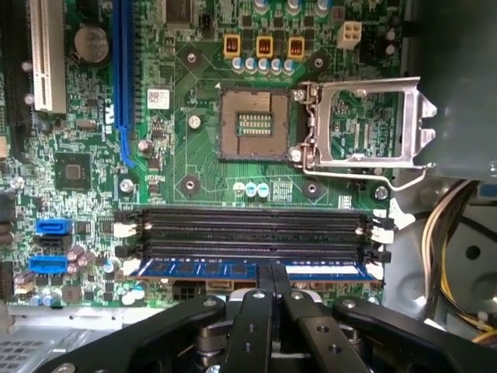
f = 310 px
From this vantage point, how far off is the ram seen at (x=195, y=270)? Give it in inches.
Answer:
6.9 in or so.
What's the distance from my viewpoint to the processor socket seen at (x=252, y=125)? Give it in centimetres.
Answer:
It's roughly 18.4 cm from the lens.
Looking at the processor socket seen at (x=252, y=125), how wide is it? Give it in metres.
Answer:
About 0.039 m.
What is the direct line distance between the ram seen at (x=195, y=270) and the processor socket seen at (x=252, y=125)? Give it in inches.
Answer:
About 3.6 in apart.
